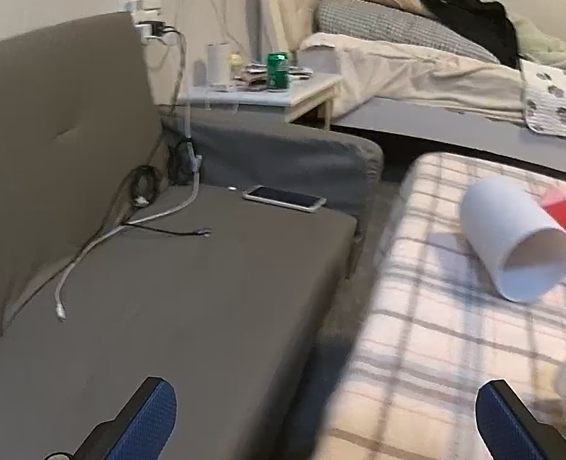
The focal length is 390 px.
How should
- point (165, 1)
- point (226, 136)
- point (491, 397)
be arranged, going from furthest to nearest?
1. point (165, 1)
2. point (226, 136)
3. point (491, 397)

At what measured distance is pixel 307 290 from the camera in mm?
594

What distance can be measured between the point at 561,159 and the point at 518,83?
0.333 meters

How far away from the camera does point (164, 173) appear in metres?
0.902

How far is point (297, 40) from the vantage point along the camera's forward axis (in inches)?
59.65

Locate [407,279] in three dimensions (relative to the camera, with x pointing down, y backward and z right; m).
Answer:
(0.038, -0.291, 0.097)

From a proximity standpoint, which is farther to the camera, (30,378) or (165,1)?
(165,1)

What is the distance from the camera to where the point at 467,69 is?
125.9cm

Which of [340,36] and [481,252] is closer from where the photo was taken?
[481,252]

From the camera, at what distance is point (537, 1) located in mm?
1970

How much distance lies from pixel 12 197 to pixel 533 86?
157.4 centimetres

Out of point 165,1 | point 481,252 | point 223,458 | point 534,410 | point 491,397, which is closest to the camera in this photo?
point 491,397

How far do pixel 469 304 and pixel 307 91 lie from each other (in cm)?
97.6

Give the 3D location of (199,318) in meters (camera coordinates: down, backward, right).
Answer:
(0.125, -0.545, -0.122)

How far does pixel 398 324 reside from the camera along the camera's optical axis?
0.250 m

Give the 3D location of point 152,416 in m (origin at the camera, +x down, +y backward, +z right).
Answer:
(0.048, -0.091, -0.036)

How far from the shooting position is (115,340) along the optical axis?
1.667ft

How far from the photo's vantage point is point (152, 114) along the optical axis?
85.2 cm

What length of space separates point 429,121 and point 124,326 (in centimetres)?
126.1

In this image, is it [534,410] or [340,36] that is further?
[340,36]

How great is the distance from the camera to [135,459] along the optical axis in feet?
0.256

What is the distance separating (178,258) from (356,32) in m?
1.304

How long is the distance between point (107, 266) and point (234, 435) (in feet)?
1.338
